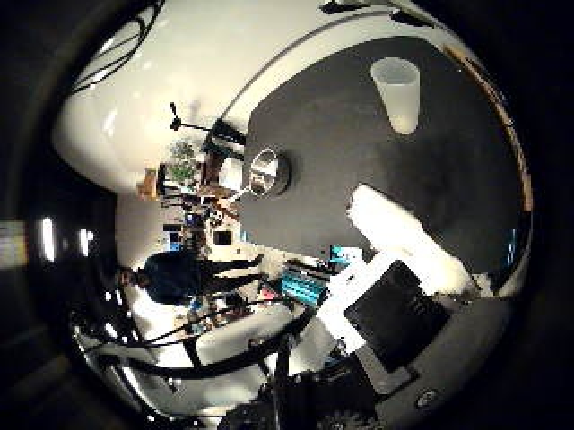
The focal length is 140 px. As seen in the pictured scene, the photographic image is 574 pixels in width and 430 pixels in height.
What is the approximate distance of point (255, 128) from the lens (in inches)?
29.76

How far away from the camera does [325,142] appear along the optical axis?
1.346 feet

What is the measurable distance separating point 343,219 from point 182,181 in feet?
5.295

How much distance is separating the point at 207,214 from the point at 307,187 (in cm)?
357.6

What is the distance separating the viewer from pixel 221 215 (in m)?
2.903

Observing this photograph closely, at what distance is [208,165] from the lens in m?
1.249

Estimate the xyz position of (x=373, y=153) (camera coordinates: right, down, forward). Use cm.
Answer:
(22.5, -15.3, 30.2)

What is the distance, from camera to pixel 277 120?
0.603 m

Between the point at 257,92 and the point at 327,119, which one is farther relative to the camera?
the point at 257,92

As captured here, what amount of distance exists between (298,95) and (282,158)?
1.144ft

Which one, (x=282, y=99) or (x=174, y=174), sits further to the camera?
(x=174, y=174)

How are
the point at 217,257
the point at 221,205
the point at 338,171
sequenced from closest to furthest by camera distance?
the point at 338,171 → the point at 221,205 → the point at 217,257

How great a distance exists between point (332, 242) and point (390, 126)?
358 mm

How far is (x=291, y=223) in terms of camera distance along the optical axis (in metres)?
0.491

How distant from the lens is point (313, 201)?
1.423 feet

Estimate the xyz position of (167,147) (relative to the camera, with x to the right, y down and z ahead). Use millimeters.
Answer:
(-1378, -746, 1165)

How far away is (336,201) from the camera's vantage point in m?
0.376

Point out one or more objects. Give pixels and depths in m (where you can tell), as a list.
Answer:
- translucent cup [397,94]
- steel container [266,172]: 0.593 m
